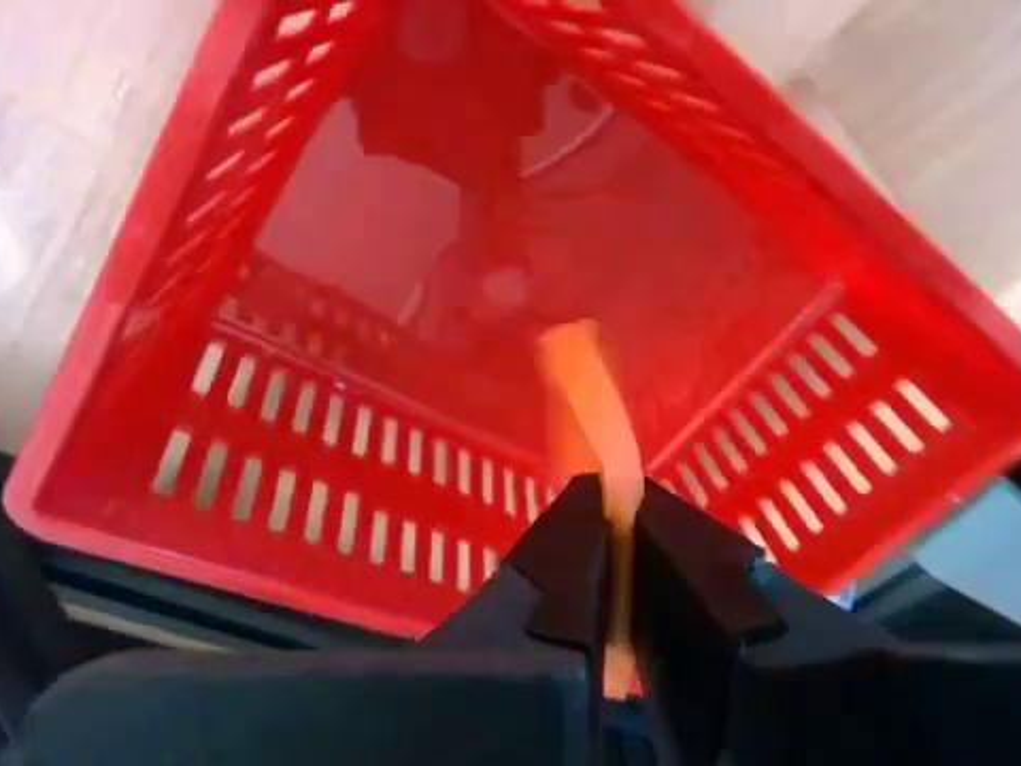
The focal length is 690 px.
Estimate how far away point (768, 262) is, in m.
0.163
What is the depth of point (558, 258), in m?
0.155
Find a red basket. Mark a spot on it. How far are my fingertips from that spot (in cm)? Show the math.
Where the fingertips would meet: at (603, 510), depth ≈ 11.0 cm
Red basket: at (456, 173), depth ≈ 14.0 cm
Forward = object depth - fingertip depth = 14.0 - 11.0 = 3.0 cm
Right of the fingertips ≈ -2.7 cm
Down from the fingertips ≈ -6.3 cm
Total distance = √(forward² + right² + down²) = √(3.0² + (-2.7)² + (-6.3)²) = 7.5 cm
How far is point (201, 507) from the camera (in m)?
0.124
